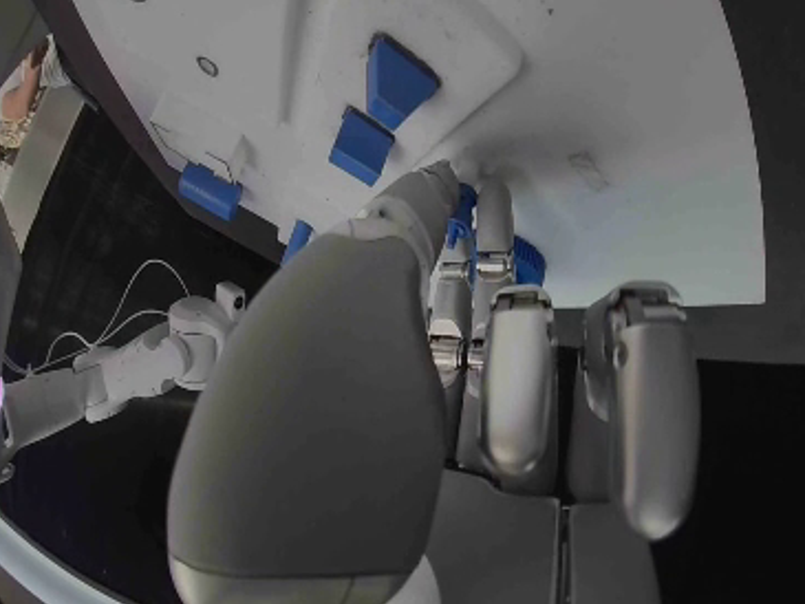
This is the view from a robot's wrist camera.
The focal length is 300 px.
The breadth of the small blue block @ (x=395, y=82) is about 1.9 cm.
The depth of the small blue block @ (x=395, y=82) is 7.7 cm.
